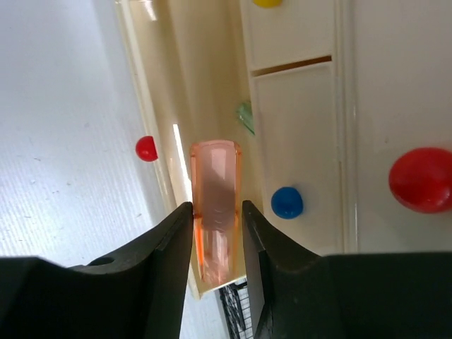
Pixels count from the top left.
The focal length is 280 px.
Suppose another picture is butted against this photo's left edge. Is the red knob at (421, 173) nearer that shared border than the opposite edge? No.
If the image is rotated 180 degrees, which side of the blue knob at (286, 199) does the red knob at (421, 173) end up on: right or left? Left.
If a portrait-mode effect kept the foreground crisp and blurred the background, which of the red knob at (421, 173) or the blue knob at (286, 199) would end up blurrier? The blue knob.
